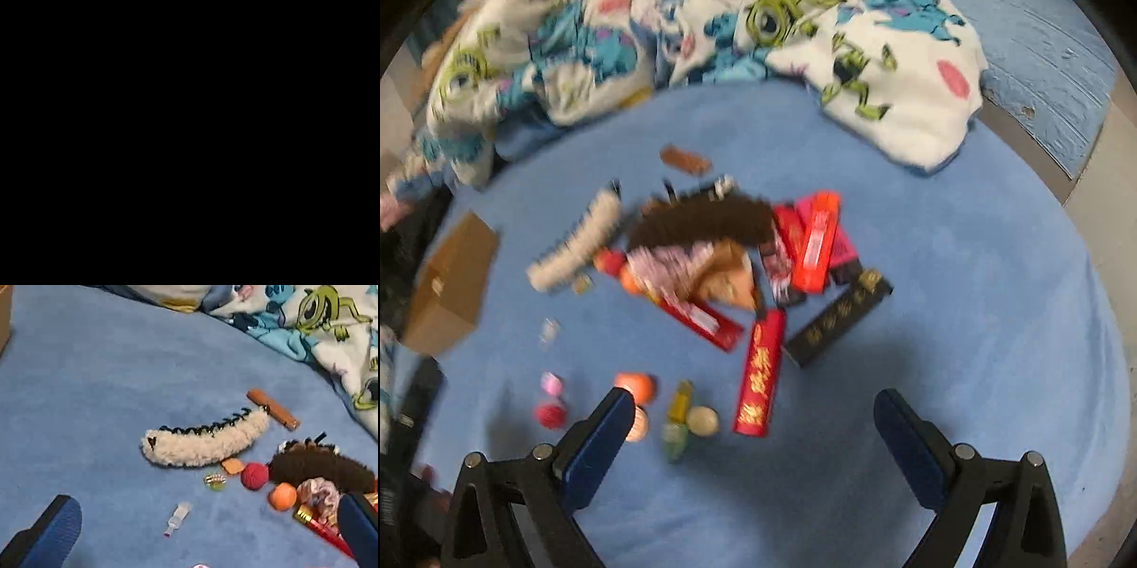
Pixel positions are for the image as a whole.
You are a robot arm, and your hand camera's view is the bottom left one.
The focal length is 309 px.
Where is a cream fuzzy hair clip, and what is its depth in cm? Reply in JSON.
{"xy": [206, 442], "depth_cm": 26.4}
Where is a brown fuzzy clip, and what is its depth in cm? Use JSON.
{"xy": [320, 467], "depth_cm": 28.2}
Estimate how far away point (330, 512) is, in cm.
25.1
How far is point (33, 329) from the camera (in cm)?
35.6
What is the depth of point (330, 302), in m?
0.646
